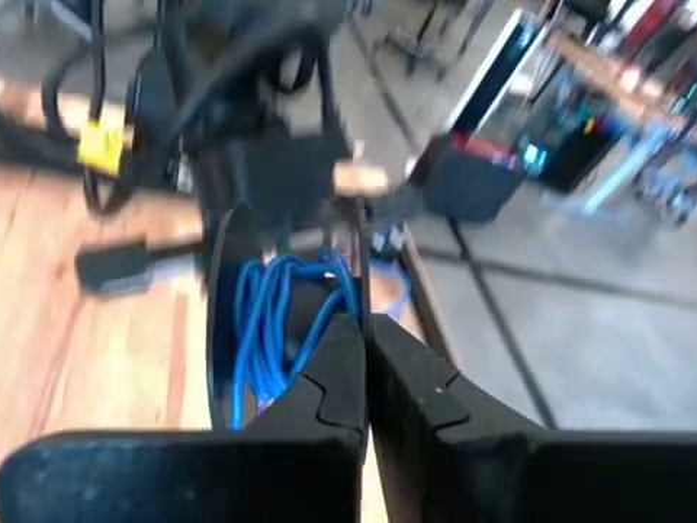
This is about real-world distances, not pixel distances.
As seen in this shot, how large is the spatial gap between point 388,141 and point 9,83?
234.9cm

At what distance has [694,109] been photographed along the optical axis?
2898 millimetres

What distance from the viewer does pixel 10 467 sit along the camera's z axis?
0.105 feet

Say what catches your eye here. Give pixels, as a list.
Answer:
- yellow tag [102, 144]

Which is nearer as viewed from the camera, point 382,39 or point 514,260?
point 514,260

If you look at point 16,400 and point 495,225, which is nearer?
point 16,400

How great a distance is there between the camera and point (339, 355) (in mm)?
80

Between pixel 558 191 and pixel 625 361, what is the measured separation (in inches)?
55.33

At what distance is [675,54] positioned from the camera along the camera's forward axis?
10.127 ft

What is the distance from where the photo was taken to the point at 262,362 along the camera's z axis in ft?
0.40

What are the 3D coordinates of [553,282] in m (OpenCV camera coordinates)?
(1.043, 0.107, 2.452)

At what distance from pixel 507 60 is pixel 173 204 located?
208.3 centimetres

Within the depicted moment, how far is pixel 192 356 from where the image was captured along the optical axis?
459 mm

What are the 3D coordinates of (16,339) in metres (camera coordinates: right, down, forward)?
(-0.298, 0.070, 0.397)

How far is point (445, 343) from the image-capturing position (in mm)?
594

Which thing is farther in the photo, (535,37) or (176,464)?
(535,37)

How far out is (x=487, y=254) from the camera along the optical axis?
2.38 meters

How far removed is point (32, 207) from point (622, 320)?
104.33 inches
